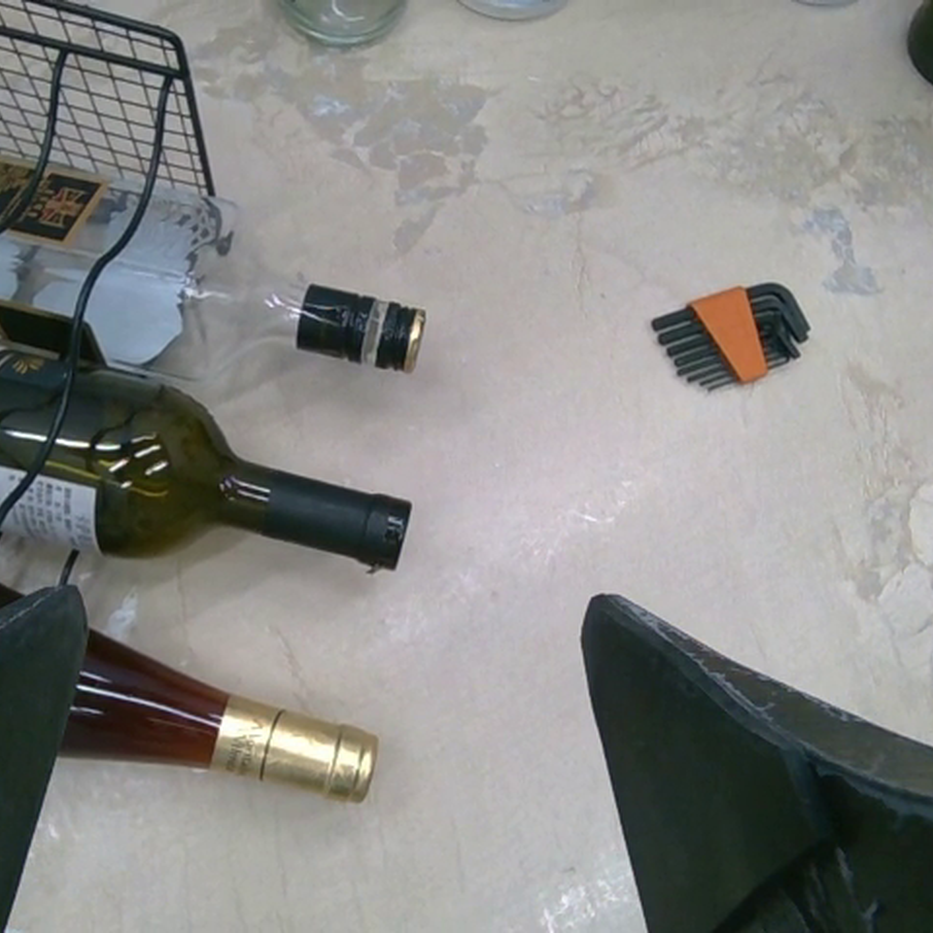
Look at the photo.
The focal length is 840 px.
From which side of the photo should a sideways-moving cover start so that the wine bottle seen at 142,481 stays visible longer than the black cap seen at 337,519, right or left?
right

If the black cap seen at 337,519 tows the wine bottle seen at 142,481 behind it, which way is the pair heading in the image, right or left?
right

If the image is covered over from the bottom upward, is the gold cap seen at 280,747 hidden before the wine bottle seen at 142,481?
yes

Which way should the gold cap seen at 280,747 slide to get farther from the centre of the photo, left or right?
left

